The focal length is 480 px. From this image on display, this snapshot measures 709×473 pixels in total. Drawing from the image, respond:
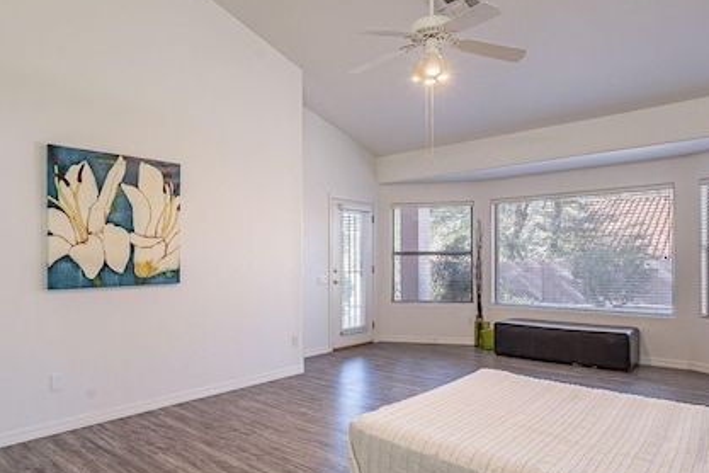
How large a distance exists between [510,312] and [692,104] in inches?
129

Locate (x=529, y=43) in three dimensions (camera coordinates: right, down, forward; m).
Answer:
(1.52, -1.69, 4.41)

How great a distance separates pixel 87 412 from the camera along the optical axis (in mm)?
3547

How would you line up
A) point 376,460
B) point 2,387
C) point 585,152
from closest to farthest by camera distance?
point 376,460, point 2,387, point 585,152

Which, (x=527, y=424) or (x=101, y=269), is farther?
(x=101, y=269)

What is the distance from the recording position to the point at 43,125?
3420 mm

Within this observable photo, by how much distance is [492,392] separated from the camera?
9.11 ft

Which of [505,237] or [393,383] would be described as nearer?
[393,383]

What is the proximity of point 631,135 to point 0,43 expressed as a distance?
574cm

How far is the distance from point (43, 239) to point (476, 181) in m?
5.62

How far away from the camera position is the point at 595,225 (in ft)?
21.0

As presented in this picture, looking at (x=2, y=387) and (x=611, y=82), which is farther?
(x=611, y=82)

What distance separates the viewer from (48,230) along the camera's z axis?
338cm

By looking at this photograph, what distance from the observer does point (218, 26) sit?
4.67 m

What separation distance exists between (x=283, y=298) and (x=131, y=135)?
2.25 m

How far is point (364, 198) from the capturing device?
23.6 feet

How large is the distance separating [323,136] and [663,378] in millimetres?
4843

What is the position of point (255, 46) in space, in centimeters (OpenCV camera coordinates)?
(-104, -195, 501)

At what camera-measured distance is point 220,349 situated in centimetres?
453

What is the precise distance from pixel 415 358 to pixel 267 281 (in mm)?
2307

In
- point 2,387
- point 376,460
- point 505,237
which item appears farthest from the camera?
point 505,237

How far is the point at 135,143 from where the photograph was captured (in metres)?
3.95

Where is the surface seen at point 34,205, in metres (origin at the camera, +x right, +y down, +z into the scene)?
(-2.33, -0.22, 3.35)
